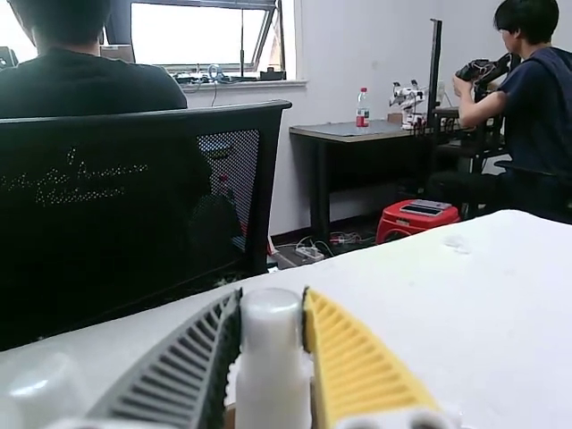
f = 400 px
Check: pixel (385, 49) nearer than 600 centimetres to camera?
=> Yes
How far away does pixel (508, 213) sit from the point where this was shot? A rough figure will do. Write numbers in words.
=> Sixty-six centimetres
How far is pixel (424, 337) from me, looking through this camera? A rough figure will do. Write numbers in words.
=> Thirty-six centimetres
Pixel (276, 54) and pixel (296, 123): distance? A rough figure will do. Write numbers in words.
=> Thirty-nine centimetres
